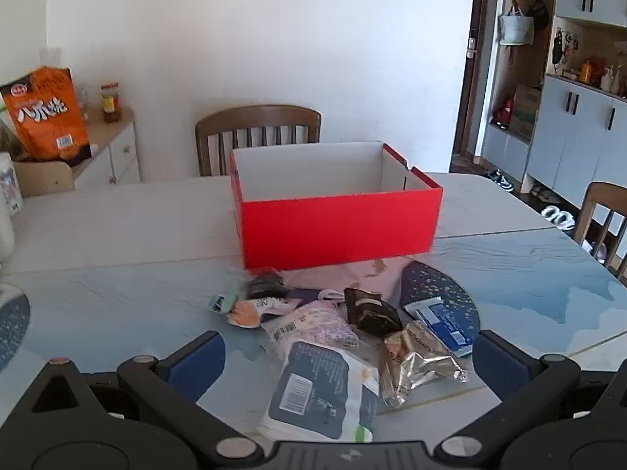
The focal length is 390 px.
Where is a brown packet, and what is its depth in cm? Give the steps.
Position in the image: (371, 314)
Edges: (363, 330), (380, 296)
Span in pixels = sqrt((380 - 363)^2 + (330 - 296)^2) = 38 px
Physical span ≈ 4.2 cm
Depth = focal length * physical span / span in pixels = 390 * 4.2 / 38 = 43.1 cm
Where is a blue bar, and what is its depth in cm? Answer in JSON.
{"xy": [440, 321], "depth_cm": 42.9}
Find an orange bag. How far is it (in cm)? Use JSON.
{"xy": [45, 113], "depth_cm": 61.8}
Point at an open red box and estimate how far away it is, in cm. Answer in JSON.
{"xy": [335, 221], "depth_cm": 49.5}
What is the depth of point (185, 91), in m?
1.206
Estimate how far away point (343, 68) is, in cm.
131.9
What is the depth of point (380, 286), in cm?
50.5
